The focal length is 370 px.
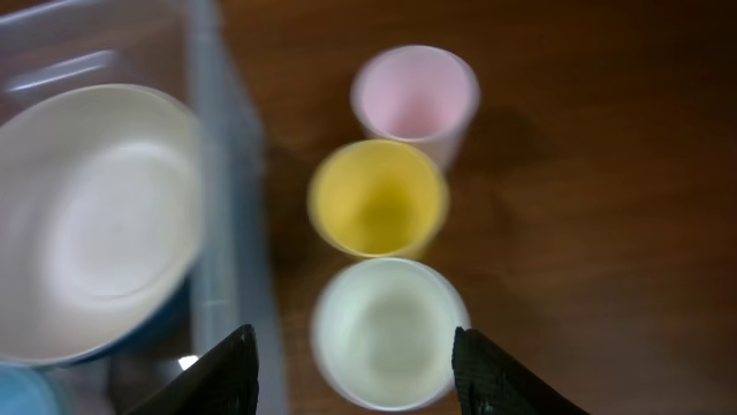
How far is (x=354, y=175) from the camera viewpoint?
0.842ft

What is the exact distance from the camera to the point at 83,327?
0.866 feet

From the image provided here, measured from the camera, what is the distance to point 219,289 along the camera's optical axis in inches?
6.76

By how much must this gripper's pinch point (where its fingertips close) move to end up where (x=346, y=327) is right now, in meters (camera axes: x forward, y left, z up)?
(0.146, 0.012, -0.044)

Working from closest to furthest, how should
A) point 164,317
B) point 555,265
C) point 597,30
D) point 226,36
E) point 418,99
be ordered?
point 164,317 < point 555,265 < point 418,99 < point 597,30 < point 226,36

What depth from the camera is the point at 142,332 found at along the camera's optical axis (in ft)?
0.751

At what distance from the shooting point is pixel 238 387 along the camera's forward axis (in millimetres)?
79

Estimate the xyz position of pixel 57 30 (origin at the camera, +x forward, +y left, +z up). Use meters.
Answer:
(0.263, 0.218, 0.124)

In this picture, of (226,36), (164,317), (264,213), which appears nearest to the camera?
(164,317)

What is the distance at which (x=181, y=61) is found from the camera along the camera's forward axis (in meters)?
0.294

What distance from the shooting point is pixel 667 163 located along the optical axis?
292 mm

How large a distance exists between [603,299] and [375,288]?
0.164 m

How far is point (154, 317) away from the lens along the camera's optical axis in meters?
0.226

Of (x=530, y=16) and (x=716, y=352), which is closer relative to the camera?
(x=716, y=352)

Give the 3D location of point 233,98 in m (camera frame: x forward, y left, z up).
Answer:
(0.275, 0.097, 0.079)

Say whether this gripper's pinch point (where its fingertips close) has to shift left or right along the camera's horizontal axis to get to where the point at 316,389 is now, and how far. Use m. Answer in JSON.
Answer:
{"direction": "left", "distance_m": 0.034}

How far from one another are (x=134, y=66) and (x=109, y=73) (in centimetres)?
2.0

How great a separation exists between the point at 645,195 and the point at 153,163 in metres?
0.388

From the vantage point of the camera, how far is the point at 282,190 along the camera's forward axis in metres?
0.330

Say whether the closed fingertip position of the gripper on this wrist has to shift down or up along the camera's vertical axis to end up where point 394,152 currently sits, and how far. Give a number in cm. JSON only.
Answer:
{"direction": "up", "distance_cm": 6.9}

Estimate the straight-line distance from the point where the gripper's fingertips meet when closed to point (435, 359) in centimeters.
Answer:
17.6

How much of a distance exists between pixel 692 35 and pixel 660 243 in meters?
0.209

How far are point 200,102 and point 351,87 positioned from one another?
0.184m

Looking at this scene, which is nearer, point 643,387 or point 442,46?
point 643,387

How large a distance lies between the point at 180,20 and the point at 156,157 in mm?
106

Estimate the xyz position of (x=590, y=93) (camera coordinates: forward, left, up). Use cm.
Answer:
(32.6, -19.8, 9.8)

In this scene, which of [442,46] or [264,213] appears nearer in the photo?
[264,213]
